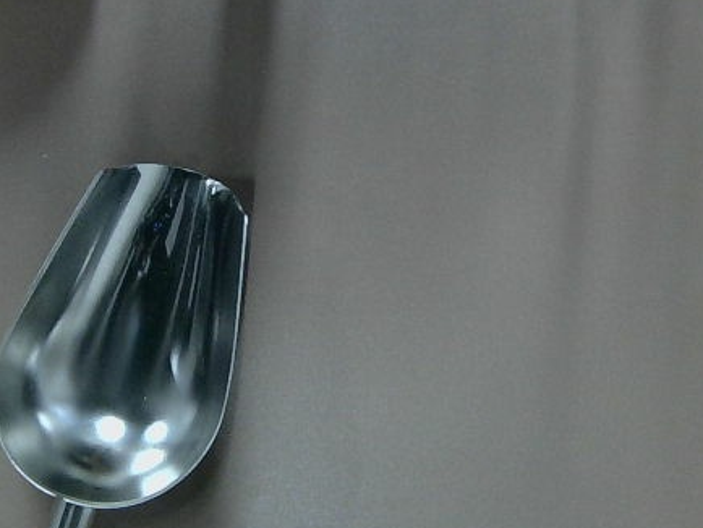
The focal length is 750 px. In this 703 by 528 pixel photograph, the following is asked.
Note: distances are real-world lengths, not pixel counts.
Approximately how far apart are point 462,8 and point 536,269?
4.95 inches

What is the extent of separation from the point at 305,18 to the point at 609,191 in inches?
6.40

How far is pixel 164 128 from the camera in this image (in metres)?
0.343

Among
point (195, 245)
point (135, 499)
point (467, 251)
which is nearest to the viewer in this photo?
point (135, 499)

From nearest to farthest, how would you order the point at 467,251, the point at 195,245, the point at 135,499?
the point at 135,499, the point at 195,245, the point at 467,251

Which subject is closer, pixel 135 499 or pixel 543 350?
pixel 135 499

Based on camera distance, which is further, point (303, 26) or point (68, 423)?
point (303, 26)

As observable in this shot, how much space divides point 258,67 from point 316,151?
0.156 ft

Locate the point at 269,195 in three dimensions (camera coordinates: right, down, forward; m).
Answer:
(-0.038, -0.032, 0.347)

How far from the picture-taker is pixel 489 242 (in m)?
0.353

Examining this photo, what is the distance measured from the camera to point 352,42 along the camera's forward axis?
0.344 metres

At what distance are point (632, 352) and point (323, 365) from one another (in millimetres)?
144

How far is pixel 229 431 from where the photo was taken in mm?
353

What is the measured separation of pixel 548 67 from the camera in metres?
0.349

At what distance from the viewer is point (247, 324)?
35.1cm

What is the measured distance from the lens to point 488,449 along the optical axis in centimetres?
35.9

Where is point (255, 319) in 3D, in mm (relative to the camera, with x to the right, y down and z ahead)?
(-45, 26, 351)

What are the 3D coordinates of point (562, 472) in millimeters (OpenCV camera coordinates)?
(99, 97, 361)

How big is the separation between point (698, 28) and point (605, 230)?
0.103 meters

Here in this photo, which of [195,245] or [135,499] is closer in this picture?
[135,499]

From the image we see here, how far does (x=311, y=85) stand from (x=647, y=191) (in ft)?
0.536

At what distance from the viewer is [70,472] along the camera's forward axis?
0.312 meters

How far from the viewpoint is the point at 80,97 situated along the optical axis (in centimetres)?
34.0
